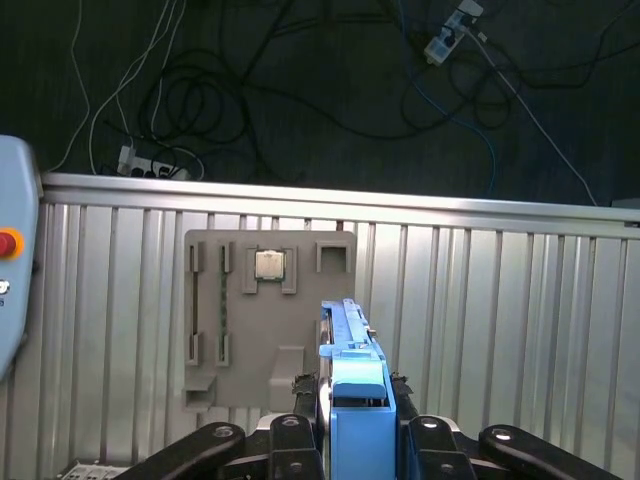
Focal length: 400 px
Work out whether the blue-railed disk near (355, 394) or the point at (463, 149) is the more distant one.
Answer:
the point at (463, 149)
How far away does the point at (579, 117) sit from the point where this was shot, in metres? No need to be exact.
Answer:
1.32 metres
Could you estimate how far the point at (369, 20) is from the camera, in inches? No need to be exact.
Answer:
51 inches
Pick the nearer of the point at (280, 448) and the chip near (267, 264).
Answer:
the point at (280, 448)
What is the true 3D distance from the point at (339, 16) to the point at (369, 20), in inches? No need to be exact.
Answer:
4 inches
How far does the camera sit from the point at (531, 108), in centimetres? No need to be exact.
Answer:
132 centimetres
